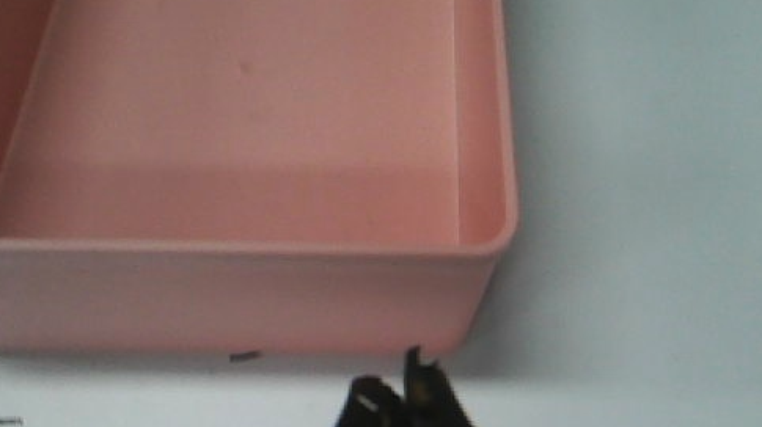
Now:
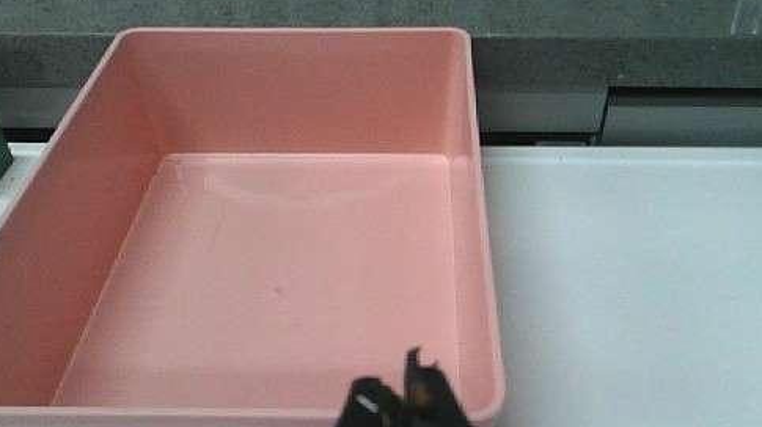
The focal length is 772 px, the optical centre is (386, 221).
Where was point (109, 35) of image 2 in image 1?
out of view
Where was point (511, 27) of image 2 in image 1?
out of view
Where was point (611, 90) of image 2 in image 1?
out of view
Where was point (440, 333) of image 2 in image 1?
[438, 121]
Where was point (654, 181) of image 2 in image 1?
out of view
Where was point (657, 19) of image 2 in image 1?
out of view
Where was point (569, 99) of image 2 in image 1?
out of view
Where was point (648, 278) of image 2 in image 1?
[686, 48]
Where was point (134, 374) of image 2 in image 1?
[81, 172]
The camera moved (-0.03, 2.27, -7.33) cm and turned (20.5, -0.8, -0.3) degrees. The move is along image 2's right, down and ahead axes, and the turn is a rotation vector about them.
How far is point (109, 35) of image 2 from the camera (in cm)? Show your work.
Match in image 1: out of view, so can't triangulate
Depth: about 54.4 cm
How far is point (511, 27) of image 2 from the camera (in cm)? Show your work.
Match in image 1: out of view, so can't triangulate
Depth: about 54.2 cm
